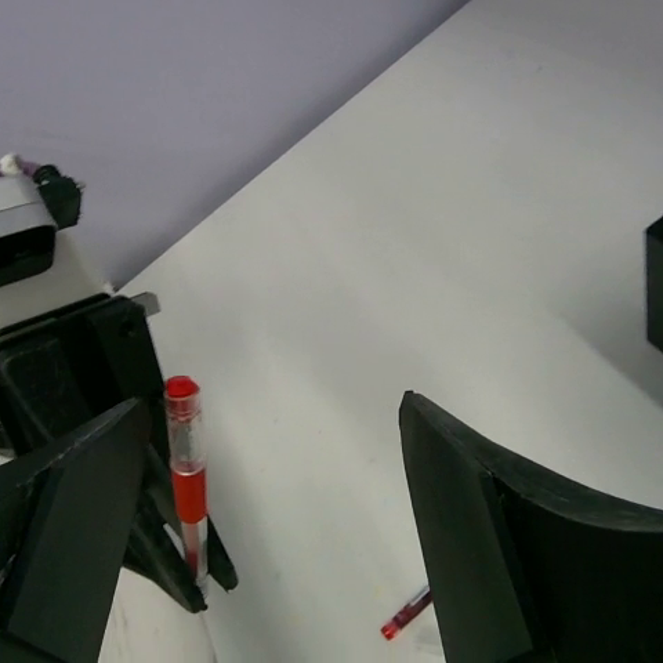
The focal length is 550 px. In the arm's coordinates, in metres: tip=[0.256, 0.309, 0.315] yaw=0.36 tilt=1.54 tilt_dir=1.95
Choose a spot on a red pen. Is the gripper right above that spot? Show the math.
Red pen: pixel (420, 601)
Where the gripper would land: (491, 604)
Gap right in the picture ≈ -0.046 m
Gap up in the picture ≈ 0.006 m
Picture right, in the arm's axes = (cos(yaw), sin(yaw)) = (cos(0.36), sin(0.36)) = (0.936, 0.352)
Picture up, in the arm's axes = (-sin(yaw), cos(yaw)) = (-0.352, 0.936)
Move = gap right × picture right + gap up × picture up = -0.046 × (0.936, 0.352) + 0.006 × (-0.352, 0.936) = (-0.045, -0.011) m
Goal = tip + move = (0.256, 0.309) + (-0.045, -0.011) = (0.211, 0.298) m
Length of the move = √((-0.045)² + (-0.011)²) = 0.046 m
Lined up (within 0.02 m)? 0.046 ≥ 0.02, so no
